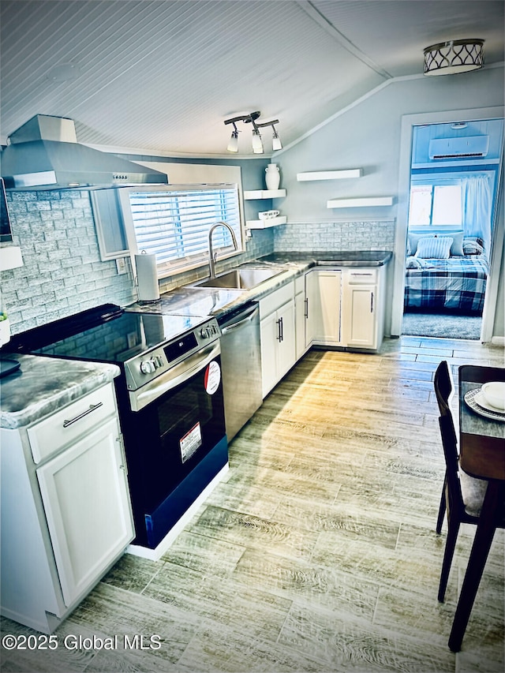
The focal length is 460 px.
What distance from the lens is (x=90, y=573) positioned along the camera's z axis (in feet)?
5.90

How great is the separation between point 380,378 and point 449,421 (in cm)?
234

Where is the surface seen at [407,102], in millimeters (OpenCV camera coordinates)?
(1410, -2125, 4168)

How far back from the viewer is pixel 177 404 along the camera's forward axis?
7.01 feet

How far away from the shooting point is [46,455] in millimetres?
1538

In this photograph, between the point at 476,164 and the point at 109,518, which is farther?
the point at 476,164

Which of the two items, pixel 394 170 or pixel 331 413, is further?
pixel 394 170

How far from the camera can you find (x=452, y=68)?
3.13 m

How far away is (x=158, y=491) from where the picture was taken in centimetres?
204

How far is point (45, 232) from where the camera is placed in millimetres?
2238

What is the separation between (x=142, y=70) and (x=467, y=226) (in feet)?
22.0

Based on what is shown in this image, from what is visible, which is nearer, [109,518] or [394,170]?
[109,518]

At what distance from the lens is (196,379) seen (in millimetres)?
2289

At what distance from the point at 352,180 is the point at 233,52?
2.51 metres

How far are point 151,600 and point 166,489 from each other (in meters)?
0.44

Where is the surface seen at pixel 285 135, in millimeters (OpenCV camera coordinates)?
(304, -1870, 4258)

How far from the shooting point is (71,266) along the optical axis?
2402 mm

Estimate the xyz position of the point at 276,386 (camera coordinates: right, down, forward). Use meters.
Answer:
(0.20, 0.42, 3.78)

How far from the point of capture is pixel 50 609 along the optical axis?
1.68 m

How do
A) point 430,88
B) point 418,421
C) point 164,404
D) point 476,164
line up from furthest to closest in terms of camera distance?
1. point 476,164
2. point 430,88
3. point 418,421
4. point 164,404

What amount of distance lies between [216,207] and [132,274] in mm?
1373

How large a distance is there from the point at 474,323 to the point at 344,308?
1.81 meters

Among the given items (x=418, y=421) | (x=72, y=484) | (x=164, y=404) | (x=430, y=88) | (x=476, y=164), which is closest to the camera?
(x=72, y=484)
